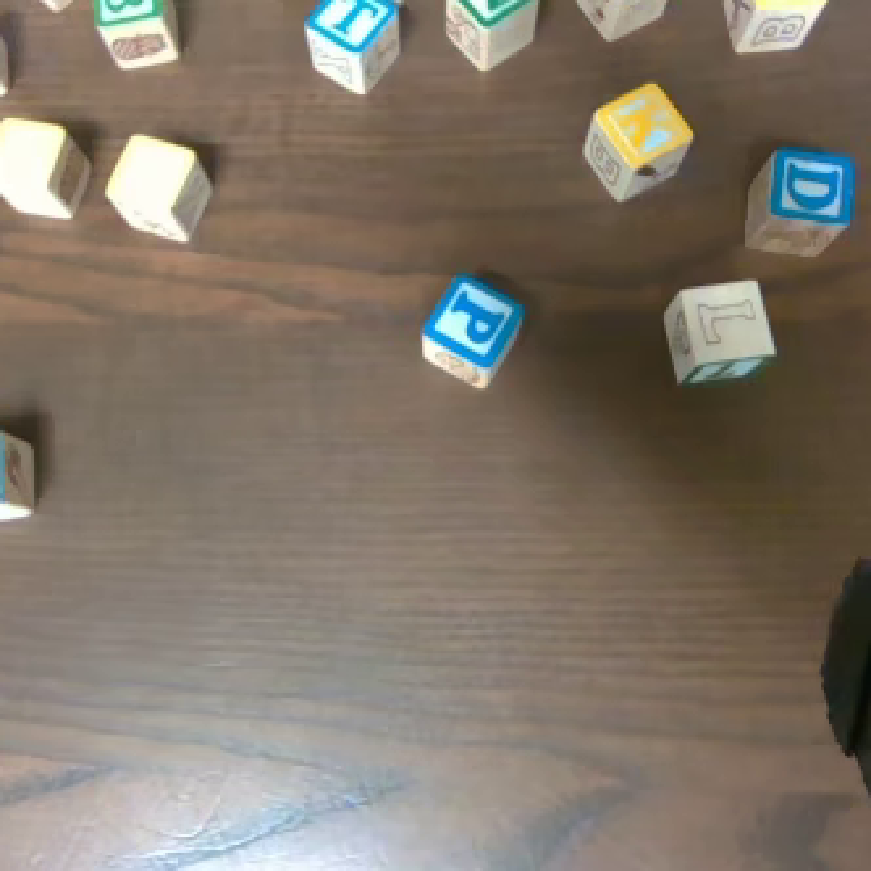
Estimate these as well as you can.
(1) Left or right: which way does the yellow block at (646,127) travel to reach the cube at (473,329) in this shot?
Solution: Left
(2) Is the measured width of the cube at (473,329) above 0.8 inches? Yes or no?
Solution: Yes
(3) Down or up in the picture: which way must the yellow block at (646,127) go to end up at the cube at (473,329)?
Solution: Down
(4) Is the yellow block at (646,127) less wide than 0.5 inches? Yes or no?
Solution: No
